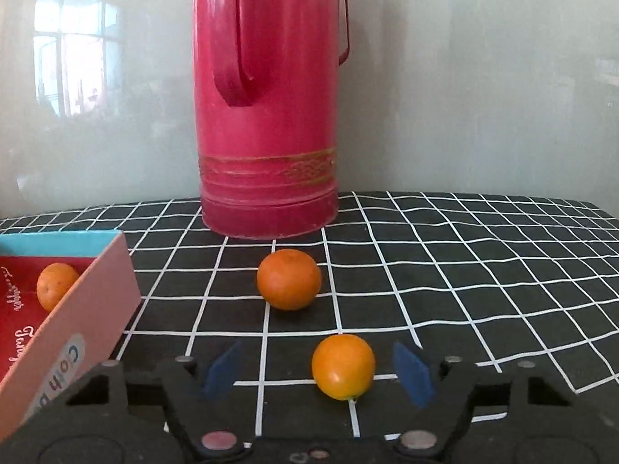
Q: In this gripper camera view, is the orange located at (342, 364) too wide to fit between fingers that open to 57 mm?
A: No
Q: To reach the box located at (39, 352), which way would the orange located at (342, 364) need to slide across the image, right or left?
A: Left
